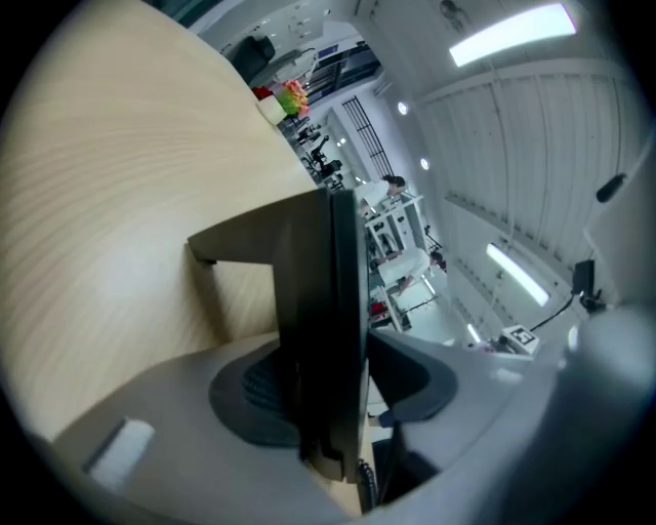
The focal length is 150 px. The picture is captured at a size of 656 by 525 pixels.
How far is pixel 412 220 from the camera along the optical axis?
2.55 meters

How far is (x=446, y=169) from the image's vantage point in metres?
2.16

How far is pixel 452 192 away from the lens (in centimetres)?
234.2

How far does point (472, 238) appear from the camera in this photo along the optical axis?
7.674 ft

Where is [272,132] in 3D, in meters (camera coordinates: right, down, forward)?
(-0.196, -0.428, 0.425)

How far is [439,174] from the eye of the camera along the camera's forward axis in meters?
2.27

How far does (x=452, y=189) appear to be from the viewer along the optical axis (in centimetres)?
229.5

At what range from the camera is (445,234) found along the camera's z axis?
116.46 inches

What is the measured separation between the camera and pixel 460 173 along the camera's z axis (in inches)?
73.90

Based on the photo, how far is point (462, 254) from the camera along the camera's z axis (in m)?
2.95

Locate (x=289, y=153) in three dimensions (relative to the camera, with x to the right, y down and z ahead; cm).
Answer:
(-15.5, -40.6, 52.3)
